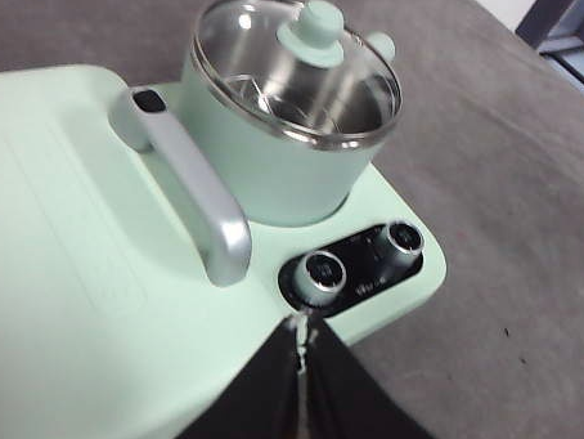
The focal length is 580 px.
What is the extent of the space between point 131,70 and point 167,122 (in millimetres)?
238

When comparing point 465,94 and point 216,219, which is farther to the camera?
point 465,94

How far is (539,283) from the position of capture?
0.576 meters

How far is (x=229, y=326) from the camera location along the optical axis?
1.063 ft

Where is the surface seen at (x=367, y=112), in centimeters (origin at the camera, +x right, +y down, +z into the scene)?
(5.6, -8.0, 43.1)

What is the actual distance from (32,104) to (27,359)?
17.4 cm

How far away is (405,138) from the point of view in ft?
2.150

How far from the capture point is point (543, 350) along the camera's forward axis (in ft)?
1.707

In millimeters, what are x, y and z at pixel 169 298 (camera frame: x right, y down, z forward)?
(-67, 43, 321)

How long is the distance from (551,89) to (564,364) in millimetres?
503

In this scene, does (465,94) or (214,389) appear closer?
(214,389)

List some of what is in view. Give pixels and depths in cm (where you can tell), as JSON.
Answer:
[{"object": "glass lid", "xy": [300, 65]}, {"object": "steamer", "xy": [281, 155], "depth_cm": 37.1}]

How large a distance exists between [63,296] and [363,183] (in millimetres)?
267

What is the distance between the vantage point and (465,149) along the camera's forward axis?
68.4cm

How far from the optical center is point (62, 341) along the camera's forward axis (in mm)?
287

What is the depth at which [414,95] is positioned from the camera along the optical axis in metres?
0.722

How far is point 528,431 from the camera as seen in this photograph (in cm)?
45.9
